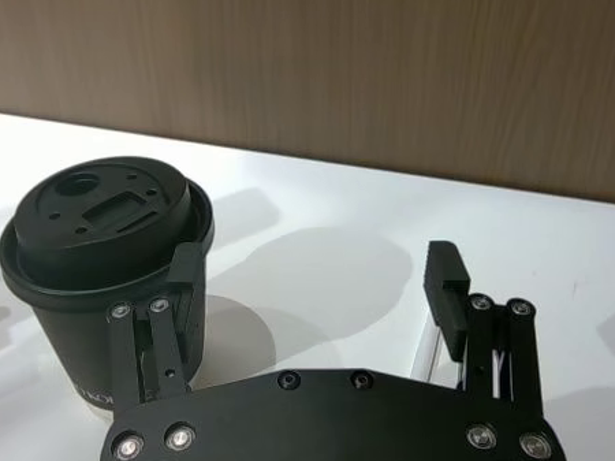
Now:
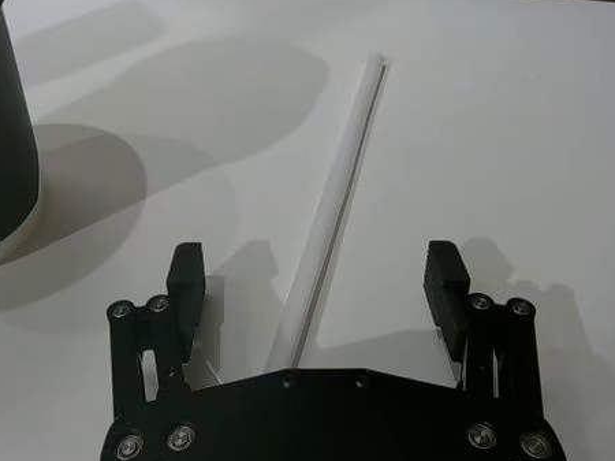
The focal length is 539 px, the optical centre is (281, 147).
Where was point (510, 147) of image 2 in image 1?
[564, 341]
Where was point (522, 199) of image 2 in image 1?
[574, 389]
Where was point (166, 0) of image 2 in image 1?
[280, 190]
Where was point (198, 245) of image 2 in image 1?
hidden
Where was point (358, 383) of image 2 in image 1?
on the gripper
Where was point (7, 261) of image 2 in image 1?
hidden
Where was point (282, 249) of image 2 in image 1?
hidden
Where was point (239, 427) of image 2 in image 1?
on the gripper
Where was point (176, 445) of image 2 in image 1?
on the gripper
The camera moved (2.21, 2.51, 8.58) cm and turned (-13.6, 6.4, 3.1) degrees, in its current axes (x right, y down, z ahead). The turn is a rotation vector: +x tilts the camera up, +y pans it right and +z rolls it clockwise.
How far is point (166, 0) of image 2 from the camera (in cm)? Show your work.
Match in image 1: (280, 190)
Lens distortion: small
Corrected for the turn = (280, 190) rotated by (13.6, -6.4, -3.1) degrees = (218, 63)
Disparity in y = 63 - 0 = 63 px
Pixels from centre = 63 - 147 = -84 px
Depth = (focal length × move down - pixels from centre × move ahead) / disparity = (539 × 2.51 - (-84) × 8.58) / 63 = (1352.89 - (-720.72)) / 63 = 2073.61 / 63 = 32.9 cm
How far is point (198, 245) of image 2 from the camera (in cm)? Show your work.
Match in image 1: hidden, so can't triangulate
Depth by eye ≈ 17.2 cm
